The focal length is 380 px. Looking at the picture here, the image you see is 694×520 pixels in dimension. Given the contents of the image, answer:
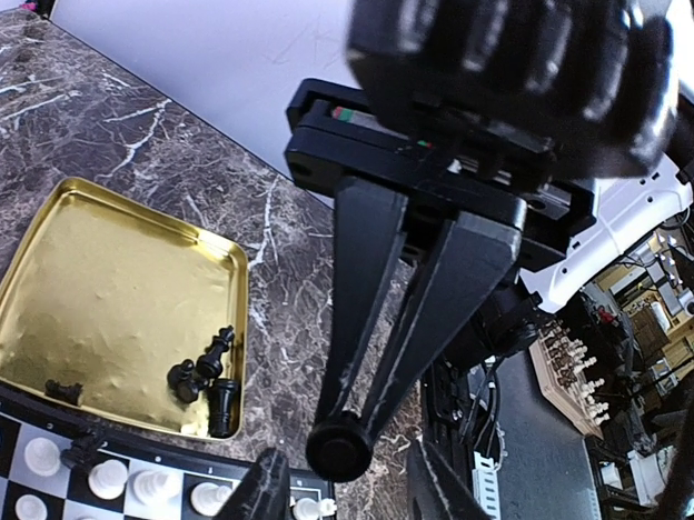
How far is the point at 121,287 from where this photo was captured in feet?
0.786

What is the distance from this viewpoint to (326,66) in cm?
45.4

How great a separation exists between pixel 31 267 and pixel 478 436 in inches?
18.49

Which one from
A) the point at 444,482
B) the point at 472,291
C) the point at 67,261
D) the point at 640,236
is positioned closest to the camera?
the point at 444,482

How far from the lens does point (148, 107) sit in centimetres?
37.9

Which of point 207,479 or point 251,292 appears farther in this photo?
point 251,292

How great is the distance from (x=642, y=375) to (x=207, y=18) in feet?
14.319

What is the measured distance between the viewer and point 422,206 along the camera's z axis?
10.7cm

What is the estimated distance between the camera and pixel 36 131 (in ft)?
0.822

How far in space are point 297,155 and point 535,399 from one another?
0.620 metres

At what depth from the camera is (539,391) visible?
1.923ft

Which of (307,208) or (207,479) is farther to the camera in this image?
(307,208)

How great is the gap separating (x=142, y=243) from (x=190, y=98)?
311 millimetres

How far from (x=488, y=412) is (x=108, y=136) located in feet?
1.762

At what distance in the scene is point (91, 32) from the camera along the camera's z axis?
16.37 inches

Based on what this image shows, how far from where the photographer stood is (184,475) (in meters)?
0.178

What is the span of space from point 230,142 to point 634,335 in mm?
4232

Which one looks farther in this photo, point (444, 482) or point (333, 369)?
point (333, 369)

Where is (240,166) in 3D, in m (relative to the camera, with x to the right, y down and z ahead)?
(-0.125, -0.110, 0.429)

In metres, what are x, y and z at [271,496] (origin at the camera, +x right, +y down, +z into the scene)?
(-0.015, 0.049, 0.068)

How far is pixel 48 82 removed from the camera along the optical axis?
0.945ft

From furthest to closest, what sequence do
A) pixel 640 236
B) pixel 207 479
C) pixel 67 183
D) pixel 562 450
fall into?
1. pixel 562 450
2. pixel 640 236
3. pixel 67 183
4. pixel 207 479

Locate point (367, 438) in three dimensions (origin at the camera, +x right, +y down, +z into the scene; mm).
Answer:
(6, 49, 98)
